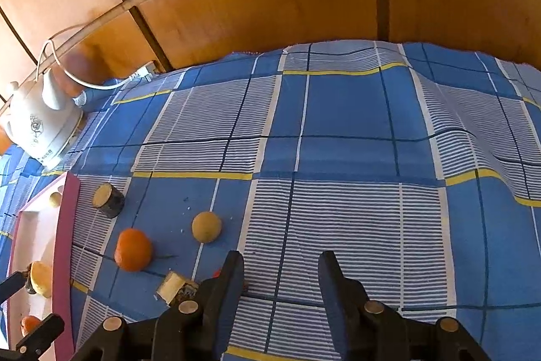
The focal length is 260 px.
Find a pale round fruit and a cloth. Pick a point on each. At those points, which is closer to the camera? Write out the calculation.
Pale round fruit: pixel (207, 226), depth ≈ 20.9 cm
Cloth: pixel (459, 182), depth ≈ 18.1 cm
Depths: 18.1 < 20.9
Closer to the camera: cloth
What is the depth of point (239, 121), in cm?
28.6
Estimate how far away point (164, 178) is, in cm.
27.1
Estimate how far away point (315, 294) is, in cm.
17.9
